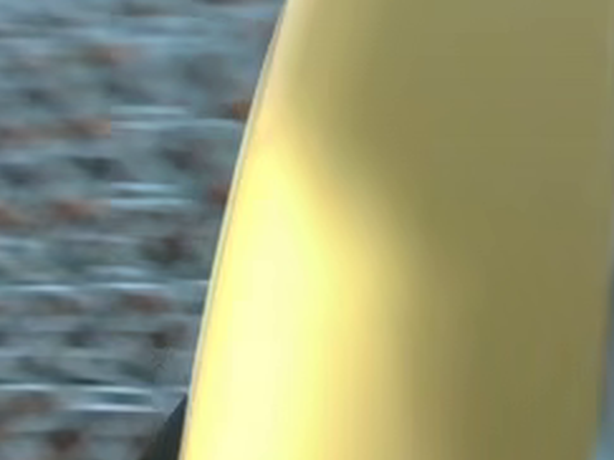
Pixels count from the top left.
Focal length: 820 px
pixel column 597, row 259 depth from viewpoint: 0.065 m
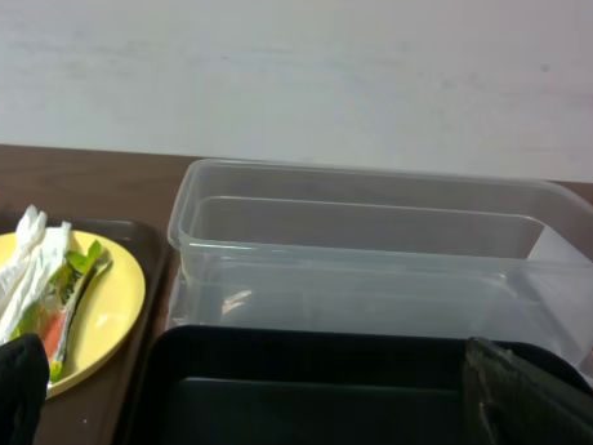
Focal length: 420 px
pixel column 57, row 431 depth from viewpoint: 0.229 m
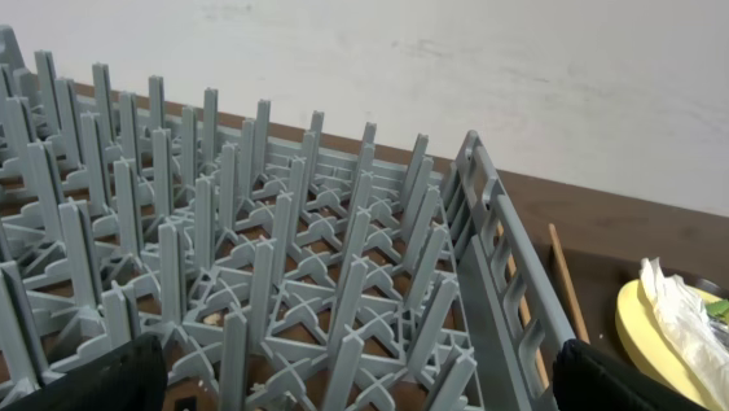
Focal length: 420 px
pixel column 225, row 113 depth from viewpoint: 0.590 m
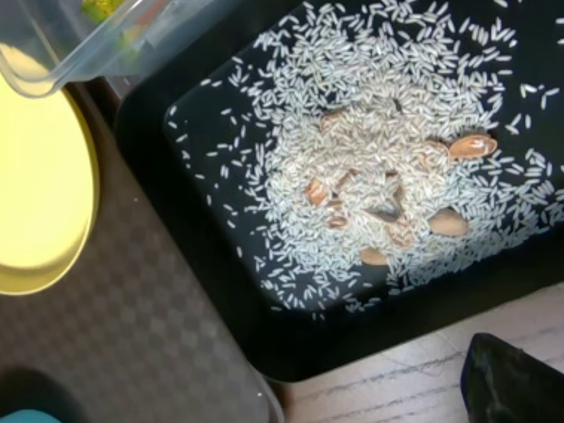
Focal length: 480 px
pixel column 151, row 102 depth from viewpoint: 0.281 m
